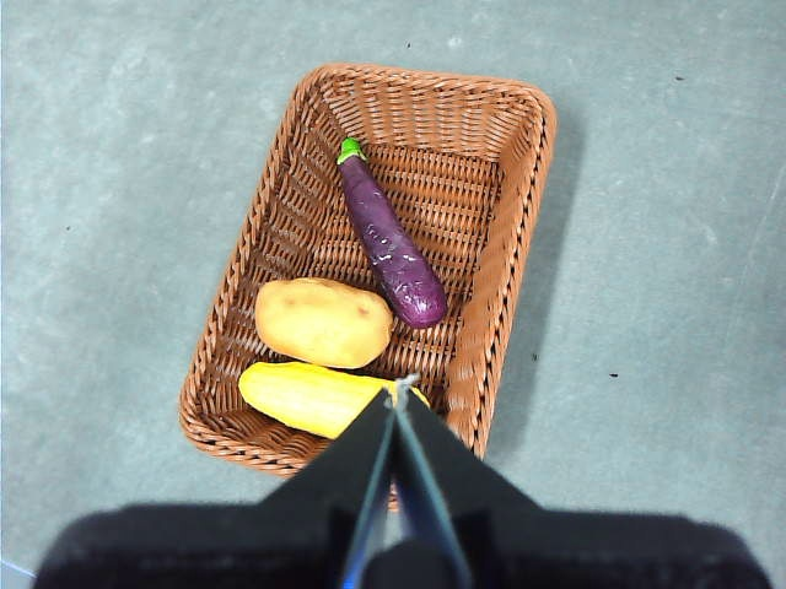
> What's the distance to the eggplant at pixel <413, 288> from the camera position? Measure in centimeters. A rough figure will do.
Looks like 36 cm.
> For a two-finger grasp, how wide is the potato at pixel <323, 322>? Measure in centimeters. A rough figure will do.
Something like 5 cm.
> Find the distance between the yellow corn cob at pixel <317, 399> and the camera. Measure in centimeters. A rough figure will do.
It's about 35 cm away.
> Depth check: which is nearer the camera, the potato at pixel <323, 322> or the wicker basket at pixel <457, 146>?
The potato sits closer.
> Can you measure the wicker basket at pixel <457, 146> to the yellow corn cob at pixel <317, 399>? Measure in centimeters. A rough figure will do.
Roughly 22 cm.
